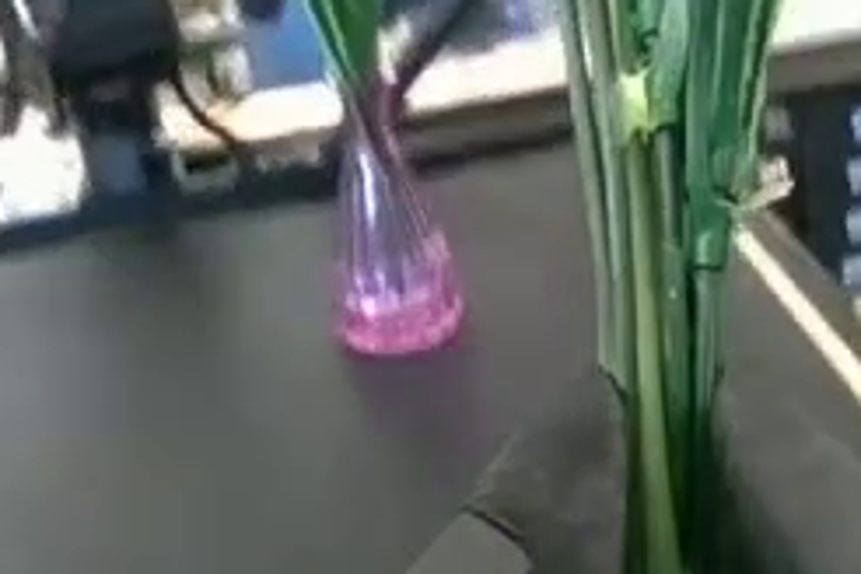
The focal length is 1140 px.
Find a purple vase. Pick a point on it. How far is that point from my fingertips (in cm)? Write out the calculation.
Where the fingertips would meet: pixel (655, 431), depth ≈ 11.0 cm
Purple vase: pixel (397, 288), depth ≈ 58.8 cm
Forward = object depth − fingertip depth = 58.8 − 11.0 = 47.8 cm
Right of the fingertips ≈ -8.9 cm
Down from the fingertips ≈ 1.0 cm
Straight-line distance = √(forward² + right² + down²) = √(47.8² + (-8.9)² + 1.0²) = 48.6 cm
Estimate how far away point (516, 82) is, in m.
0.86
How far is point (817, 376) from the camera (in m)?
0.56
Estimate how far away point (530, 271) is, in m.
0.66
